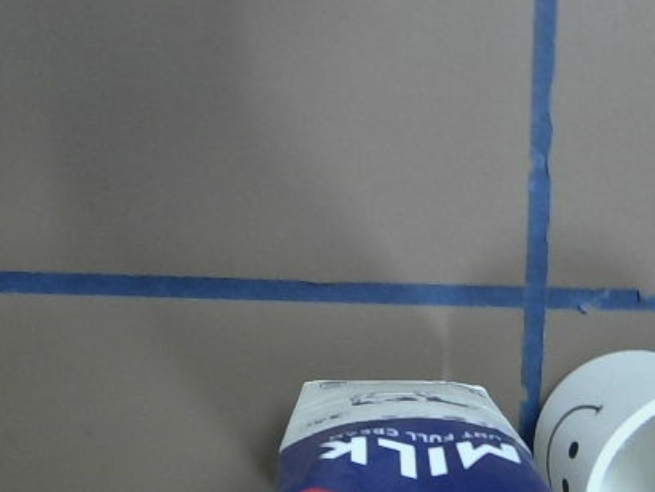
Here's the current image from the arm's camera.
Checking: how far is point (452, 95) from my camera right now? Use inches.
12.7
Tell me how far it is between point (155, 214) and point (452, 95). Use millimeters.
138
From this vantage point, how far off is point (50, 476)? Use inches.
12.9
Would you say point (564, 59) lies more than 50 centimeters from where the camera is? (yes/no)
no
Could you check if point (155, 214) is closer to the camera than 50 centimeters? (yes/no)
yes
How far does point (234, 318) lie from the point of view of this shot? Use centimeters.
32.3
